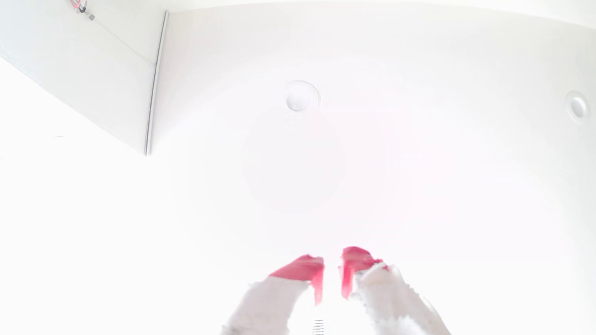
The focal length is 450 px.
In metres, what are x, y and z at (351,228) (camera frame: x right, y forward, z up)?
(0.026, 0.212, -0.030)

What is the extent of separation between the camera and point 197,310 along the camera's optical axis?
0.217 m

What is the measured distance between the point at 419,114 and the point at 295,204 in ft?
0.253

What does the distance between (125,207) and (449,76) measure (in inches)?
7.50

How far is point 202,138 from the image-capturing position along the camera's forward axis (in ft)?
0.753

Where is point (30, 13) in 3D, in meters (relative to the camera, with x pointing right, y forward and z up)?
(-0.117, 0.145, 0.068)

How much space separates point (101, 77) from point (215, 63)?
0.067 meters

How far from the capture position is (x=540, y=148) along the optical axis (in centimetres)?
20.5

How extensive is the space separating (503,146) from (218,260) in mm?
159

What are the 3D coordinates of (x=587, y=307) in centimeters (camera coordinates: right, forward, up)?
(16.6, 18.7, -8.1)

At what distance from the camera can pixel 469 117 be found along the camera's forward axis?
21.3 centimetres

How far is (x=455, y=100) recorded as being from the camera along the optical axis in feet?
0.706

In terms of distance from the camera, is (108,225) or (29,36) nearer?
(29,36)

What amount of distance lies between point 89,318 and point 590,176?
0.309 m

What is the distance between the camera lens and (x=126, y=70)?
0.214m

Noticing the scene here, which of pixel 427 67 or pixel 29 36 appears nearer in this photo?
pixel 29 36

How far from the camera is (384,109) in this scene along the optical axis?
0.719 feet

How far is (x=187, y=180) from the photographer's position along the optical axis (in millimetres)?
228

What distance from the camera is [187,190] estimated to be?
0.745 feet

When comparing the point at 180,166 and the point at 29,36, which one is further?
the point at 180,166
